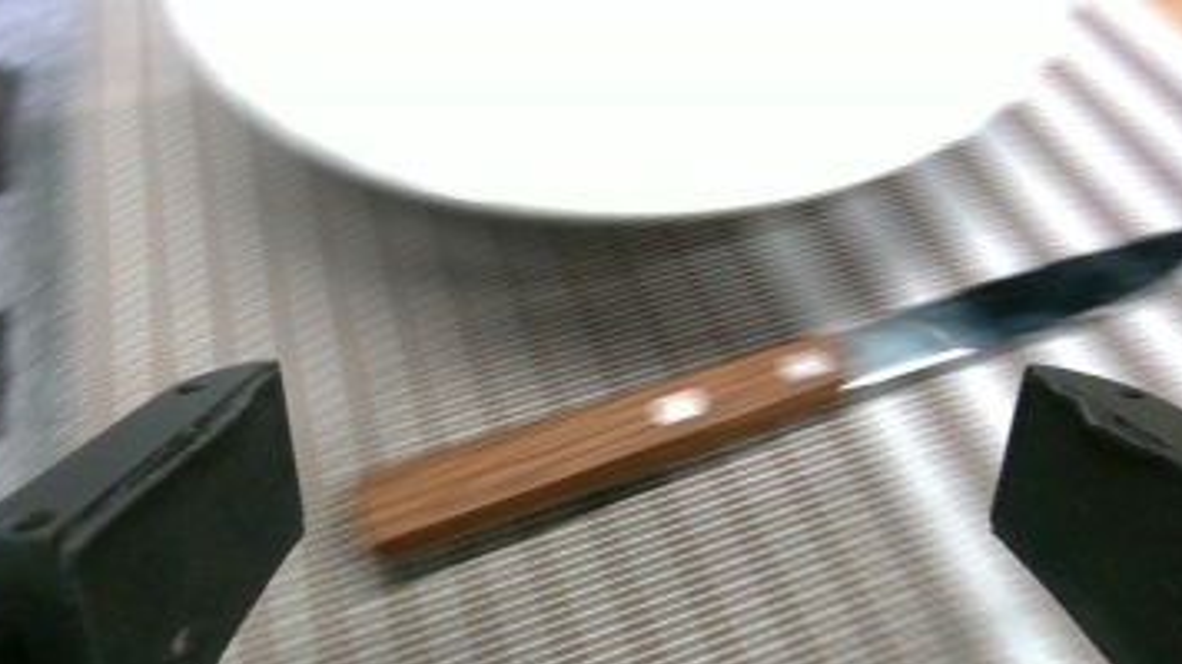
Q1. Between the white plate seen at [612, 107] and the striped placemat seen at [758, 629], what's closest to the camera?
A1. That would be the striped placemat.

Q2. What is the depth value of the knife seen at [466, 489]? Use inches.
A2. Close to 5 in.

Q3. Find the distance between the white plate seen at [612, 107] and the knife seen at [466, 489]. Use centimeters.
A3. That's roughly 11 cm.

